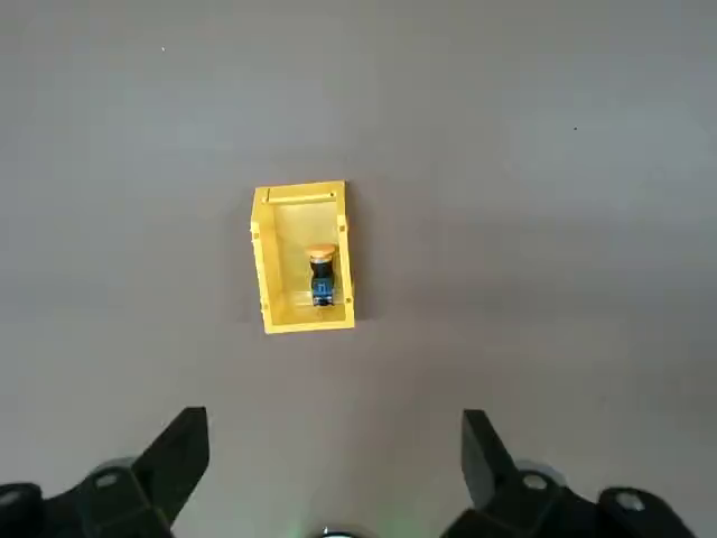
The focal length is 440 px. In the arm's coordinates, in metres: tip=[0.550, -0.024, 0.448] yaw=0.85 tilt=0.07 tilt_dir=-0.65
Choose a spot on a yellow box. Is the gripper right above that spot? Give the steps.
Yellow box: at (269, 270)
Where the gripper would land: (358, 248)
Offset right in the picture: about -0.113 m
Offset up in the picture: about -0.022 m
Picture right, in the arm's axes = (cos(yaw), sin(yaw)) = (cos(0.85), sin(0.85)) = (0.660, 0.751)
Picture up, in the arm's axes = (-sin(yaw), cos(yaw)) = (-0.751, 0.660)
Move = offset right * picture right + offset up * picture up = -0.113 * (0.660, 0.751) + (-0.022) * (-0.751, 0.660) = (-0.058, -0.099) m
Target = tip + move = (0.550, -0.024) + (-0.058, -0.099) = (0.492, -0.123) m
Distance to move = sqrt((-0.058)^2 + (-0.099)^2) = 0.115 m
Lined up (within 0.02 m)? 0.115 >= 0.02, so no
